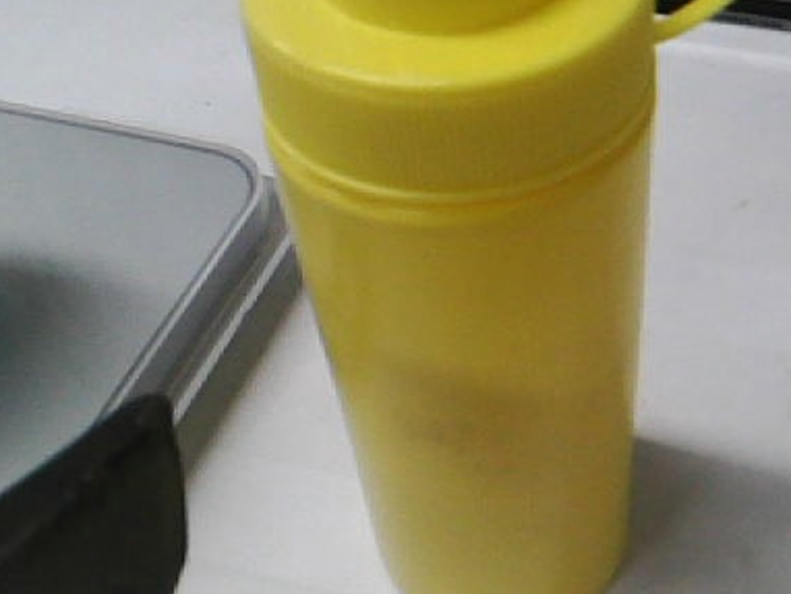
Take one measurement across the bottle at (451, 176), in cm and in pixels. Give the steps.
Physical span ≈ 5.5 cm
Edge pixels: (280, 176), (647, 176)
Span in the image = 647 − 280 = 367 px
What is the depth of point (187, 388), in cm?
26.8
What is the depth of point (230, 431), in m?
0.28
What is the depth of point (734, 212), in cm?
33.5
